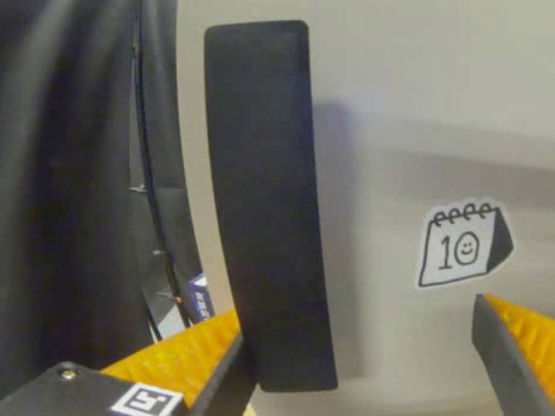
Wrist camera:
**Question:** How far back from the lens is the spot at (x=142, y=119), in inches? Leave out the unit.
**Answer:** 33.5

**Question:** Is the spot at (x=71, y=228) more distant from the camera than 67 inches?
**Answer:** No

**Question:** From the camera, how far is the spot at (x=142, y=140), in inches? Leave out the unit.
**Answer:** 34.0

